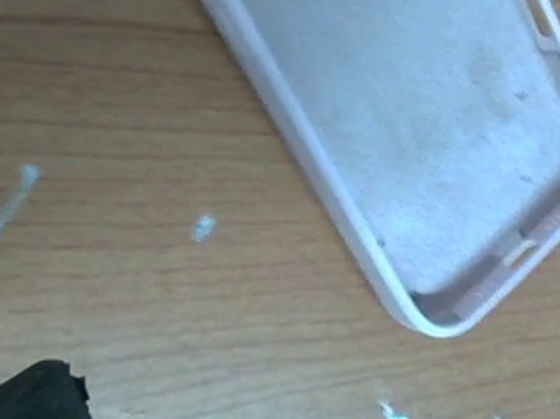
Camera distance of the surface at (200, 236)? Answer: 155 millimetres from the camera.
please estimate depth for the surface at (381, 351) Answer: Maybe 178 millimetres.
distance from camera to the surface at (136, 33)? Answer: 145 millimetres from the camera.
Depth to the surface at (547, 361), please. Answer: Roughly 202 millimetres from the viewpoint.
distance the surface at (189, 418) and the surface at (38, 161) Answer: That's roughly 60 millimetres.
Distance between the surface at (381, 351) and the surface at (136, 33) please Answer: Best guess: 92 millimetres.
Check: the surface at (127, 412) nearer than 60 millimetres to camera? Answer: No.
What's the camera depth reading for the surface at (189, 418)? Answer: It's 158 millimetres away.
